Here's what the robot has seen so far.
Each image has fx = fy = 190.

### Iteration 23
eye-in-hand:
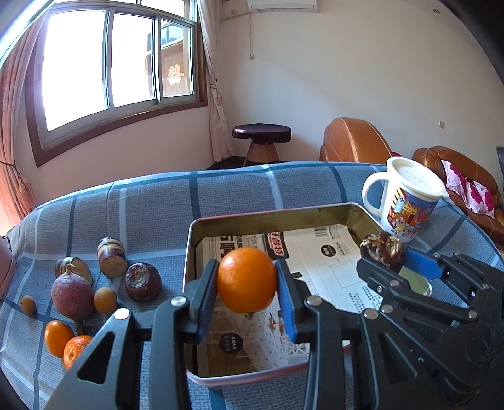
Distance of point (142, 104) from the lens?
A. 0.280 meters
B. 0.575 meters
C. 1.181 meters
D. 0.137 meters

C. 1.181 meters

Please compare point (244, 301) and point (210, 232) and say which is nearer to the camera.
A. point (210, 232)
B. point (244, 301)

B. point (244, 301)

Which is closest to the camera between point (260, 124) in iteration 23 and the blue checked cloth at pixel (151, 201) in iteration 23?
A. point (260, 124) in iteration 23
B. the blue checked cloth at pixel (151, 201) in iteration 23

B. the blue checked cloth at pixel (151, 201) in iteration 23


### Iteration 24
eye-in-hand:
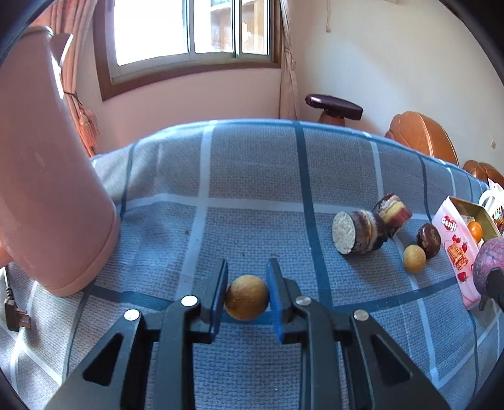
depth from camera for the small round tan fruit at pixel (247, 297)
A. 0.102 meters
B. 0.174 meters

A. 0.102 meters

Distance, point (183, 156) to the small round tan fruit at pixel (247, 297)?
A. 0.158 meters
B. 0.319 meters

A. 0.158 meters

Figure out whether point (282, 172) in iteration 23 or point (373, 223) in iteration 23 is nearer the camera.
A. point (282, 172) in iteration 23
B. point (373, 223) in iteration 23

B. point (373, 223) in iteration 23


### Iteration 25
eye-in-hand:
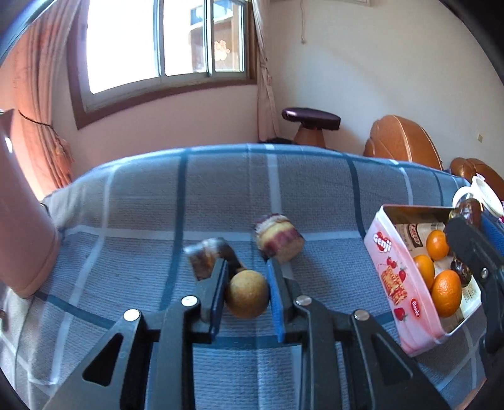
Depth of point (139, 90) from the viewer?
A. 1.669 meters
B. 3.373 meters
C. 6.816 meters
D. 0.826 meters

D. 0.826 meters

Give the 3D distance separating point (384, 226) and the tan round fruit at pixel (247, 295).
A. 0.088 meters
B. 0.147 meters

B. 0.147 meters

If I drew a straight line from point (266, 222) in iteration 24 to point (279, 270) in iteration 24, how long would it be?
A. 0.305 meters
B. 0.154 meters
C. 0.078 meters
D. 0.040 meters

C. 0.078 meters

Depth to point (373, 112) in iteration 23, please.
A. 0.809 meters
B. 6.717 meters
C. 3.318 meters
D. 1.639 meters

D. 1.639 meters

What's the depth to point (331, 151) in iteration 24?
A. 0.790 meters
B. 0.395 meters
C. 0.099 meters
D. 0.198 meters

D. 0.198 meters

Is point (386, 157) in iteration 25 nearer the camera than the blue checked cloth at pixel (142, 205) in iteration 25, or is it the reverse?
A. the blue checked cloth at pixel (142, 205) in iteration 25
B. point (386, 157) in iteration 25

A. the blue checked cloth at pixel (142, 205) in iteration 25

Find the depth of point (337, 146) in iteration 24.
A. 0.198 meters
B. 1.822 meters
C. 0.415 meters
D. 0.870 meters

A. 0.198 meters

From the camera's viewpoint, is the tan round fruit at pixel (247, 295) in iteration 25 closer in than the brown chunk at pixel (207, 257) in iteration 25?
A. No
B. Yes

B. Yes

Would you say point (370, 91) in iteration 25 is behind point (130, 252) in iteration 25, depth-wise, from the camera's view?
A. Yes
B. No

A. Yes

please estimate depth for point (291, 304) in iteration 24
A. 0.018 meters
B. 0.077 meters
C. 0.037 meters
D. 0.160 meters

B. 0.077 meters

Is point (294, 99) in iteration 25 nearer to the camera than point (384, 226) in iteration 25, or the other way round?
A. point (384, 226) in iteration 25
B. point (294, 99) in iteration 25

A. point (384, 226) in iteration 25

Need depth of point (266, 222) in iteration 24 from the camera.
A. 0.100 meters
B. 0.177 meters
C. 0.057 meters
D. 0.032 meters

B. 0.177 meters

